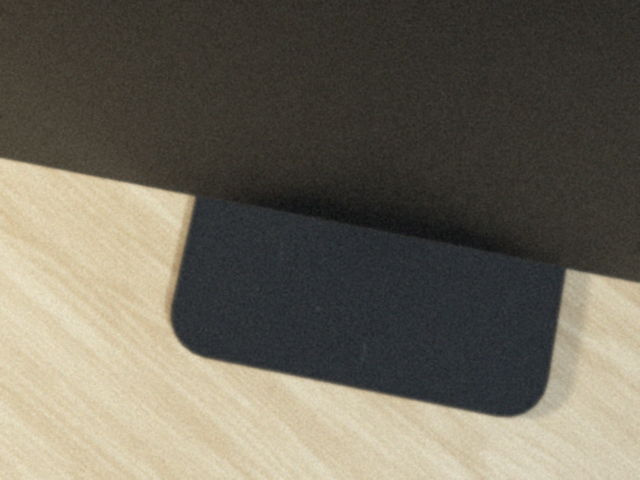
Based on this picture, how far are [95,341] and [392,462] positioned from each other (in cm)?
18.6

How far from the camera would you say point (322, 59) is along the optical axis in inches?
6.33

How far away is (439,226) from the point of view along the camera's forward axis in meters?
0.333

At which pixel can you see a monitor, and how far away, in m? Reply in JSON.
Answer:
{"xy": [359, 150], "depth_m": 0.230}

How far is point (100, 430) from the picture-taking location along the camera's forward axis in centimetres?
44.9

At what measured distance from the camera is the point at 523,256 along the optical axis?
36.9cm

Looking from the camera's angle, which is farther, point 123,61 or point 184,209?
point 184,209

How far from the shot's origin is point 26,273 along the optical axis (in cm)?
46.0

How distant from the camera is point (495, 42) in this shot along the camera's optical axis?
0.136 m

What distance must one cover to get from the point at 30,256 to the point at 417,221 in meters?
0.250

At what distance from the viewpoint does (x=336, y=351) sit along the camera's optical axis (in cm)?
44.4

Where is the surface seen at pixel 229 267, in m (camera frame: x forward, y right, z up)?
(0.450, -0.052, -0.016)

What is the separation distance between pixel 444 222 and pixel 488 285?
0.140 metres

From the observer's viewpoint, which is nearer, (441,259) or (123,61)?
(123,61)

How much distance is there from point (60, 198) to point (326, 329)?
0.581 feet

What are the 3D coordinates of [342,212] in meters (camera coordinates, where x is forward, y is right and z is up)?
(0.346, 0.010, 0.012)

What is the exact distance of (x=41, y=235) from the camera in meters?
0.463

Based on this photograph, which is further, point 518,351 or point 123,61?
point 518,351
